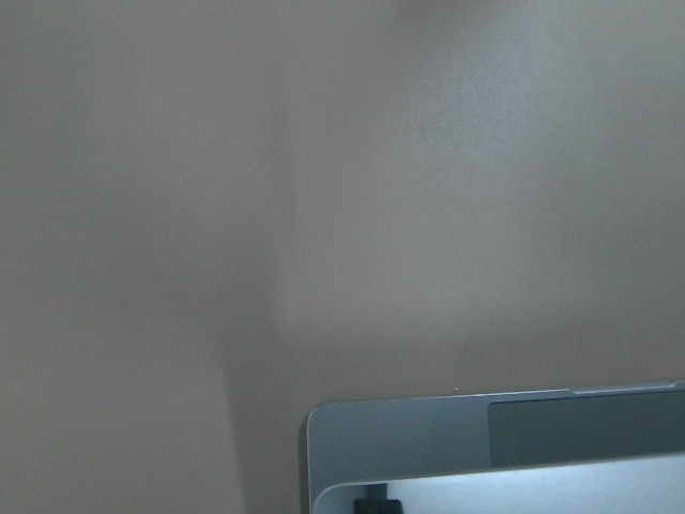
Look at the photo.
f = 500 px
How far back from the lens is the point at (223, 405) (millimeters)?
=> 233
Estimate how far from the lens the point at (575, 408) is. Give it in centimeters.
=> 24.0
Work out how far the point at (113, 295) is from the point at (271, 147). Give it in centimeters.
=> 10.4
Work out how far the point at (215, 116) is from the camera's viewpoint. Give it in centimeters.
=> 25.2
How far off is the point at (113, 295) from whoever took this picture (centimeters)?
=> 23.6
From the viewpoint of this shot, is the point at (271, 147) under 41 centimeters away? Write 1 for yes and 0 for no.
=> 1
